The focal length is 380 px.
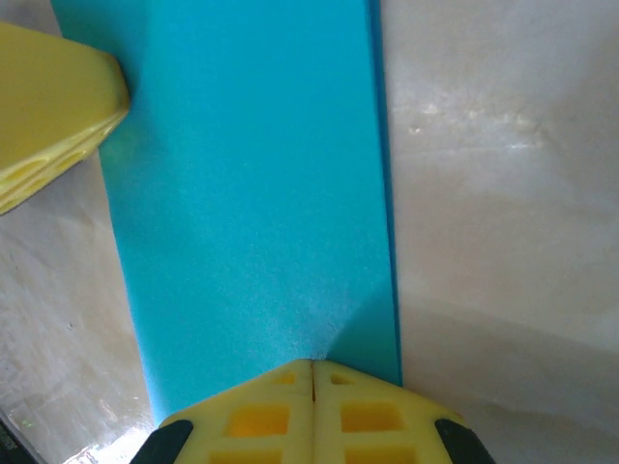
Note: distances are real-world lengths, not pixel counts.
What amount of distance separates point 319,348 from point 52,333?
0.181 meters

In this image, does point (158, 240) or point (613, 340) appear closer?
point (613, 340)

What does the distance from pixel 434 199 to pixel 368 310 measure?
27 mm

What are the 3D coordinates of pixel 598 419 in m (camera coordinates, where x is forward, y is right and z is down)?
(0.060, 0.046, 0.029)

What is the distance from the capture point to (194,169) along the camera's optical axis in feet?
0.317

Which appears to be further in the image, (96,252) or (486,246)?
(96,252)

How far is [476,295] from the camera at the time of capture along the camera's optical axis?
2.58 inches

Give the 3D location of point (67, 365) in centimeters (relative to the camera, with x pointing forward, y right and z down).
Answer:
(20.4, -13.2, 7.0)

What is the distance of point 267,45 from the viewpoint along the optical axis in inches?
2.91

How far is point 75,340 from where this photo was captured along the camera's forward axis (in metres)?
0.185

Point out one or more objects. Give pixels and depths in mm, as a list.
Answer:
- marbled table (503, 193): 58 mm
- folded teal-blue paper (250, 193): 88 mm

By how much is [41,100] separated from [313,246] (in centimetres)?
6.6

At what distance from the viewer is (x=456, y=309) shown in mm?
68

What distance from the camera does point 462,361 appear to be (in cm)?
7.0

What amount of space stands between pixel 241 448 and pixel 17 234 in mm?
191

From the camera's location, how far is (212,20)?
0.080m

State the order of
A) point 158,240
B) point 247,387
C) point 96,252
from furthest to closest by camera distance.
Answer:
point 96,252
point 158,240
point 247,387

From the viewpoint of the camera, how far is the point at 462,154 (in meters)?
0.060
